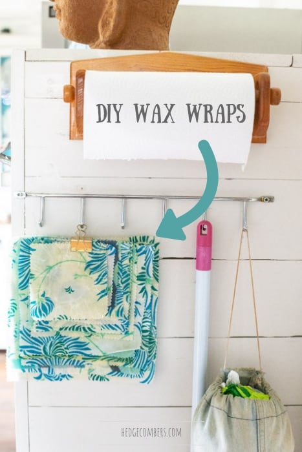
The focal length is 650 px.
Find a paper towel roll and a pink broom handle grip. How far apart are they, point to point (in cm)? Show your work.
Paper towel roll: pixel (167, 115), depth ~ 95.7 cm
Pink broom handle grip: pixel (204, 246), depth ~ 102.5 cm
Gap in the image plane ~ 20.3 cm
Depth gap = 102.5 - 95.7 = 6.8 cm
Distance = sqrt(gap in the image plane**2 + depth gap**2) = sqrt(20.3**2 + 6.8**2) = 21.4 cm
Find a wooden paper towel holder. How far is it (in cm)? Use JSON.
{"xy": [172, 65], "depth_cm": 100.6}
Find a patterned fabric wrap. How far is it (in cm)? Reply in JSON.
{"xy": [83, 310], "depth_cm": 102.4}
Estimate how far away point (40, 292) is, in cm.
102.4
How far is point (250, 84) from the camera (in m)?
0.962
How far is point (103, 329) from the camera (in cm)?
104.2
